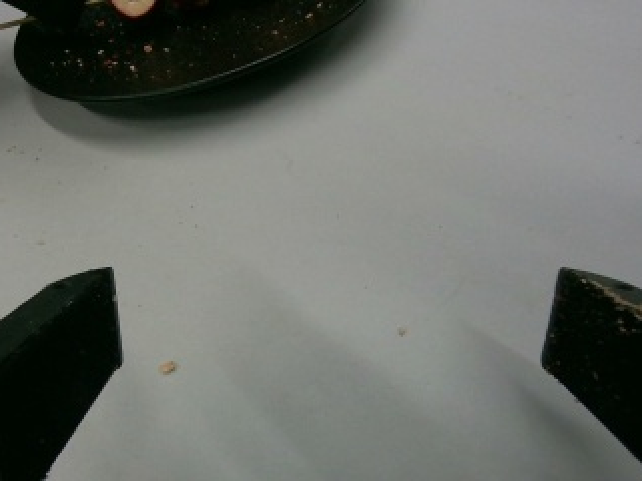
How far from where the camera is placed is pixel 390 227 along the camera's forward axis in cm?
14.5

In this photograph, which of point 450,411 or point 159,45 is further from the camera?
point 159,45

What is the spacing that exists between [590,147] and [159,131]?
171 millimetres

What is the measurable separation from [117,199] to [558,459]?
168 millimetres

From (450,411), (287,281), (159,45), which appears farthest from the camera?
(159,45)

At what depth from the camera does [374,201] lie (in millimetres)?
153

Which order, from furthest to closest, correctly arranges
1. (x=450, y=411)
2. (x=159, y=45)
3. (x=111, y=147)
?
(x=159, y=45), (x=111, y=147), (x=450, y=411)

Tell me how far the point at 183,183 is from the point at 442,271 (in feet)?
0.344

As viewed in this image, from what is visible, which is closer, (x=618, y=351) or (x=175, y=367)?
(x=618, y=351)

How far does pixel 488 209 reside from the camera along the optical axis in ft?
0.471

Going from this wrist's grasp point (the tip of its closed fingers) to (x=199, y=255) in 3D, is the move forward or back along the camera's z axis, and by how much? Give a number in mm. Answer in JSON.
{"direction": "forward", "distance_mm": 37}

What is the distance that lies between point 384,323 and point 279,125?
0.329ft

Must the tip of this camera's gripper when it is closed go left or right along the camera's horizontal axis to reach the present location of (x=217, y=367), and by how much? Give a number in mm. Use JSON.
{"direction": "left", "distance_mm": 31}

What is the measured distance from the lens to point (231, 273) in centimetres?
14.3

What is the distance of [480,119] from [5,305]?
0.188 m

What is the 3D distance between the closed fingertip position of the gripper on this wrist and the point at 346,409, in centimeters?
3.8

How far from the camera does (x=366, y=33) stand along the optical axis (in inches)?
8.49

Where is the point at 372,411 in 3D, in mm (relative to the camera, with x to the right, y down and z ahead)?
(13, 44, 112)

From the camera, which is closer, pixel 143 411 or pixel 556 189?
pixel 143 411

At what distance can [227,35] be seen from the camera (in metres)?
0.215

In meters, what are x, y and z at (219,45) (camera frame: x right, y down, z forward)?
(-0.049, -0.095, 0.208)

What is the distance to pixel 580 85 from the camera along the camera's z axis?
0.560 feet

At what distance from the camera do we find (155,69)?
0.660 ft

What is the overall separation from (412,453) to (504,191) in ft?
0.288

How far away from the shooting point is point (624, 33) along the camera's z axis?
0.184 meters

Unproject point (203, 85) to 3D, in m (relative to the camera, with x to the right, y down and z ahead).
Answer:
(-0.047, -0.062, 0.171)

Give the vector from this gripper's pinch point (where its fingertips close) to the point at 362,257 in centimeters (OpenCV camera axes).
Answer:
(1.2, -0.1, 2.7)
